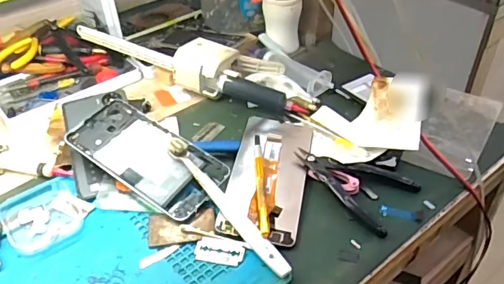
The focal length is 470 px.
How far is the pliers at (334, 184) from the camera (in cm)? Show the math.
Edges: (294, 151), (420, 190)
Actual span across the line of sight ~ 13.0 cm
Apparent span = sqrt((420 - 294)**2 + (190 - 151)**2) = 132 px
Depth = focal length * actual span / apparent span = 470 * 13.0 / 132 = 46.3 cm
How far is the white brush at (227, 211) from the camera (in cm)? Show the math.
Edges: (171, 140), (287, 275)
Actual span across the line of sight ~ 16.3 cm
Apparent span = sqrt((287 - 171)**2 + (275 - 140)**2) = 178 px
Depth = focal length * actual span / apparent span = 470 * 16.3 / 178 = 43.0 cm
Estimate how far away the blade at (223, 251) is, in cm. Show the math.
Edges: (195, 247), (244, 256)
Actual span across the line of sight ~ 4.3 cm
Apparent span = sqrt((244 - 195)**2 + (256 - 247)**2) = 50 px
Depth = focal length * actual span / apparent span = 470 * 4.3 / 50 = 40.4 cm
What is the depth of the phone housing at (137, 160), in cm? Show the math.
Edges: (82, 120), (208, 198)
Actual span across the line of sight ~ 15.2 cm
Apparent span = sqrt((208 - 82)**2 + (198 - 120)**2) = 148 px
Depth = focal length * actual span / apparent span = 470 * 15.2 / 148 = 48.3 cm
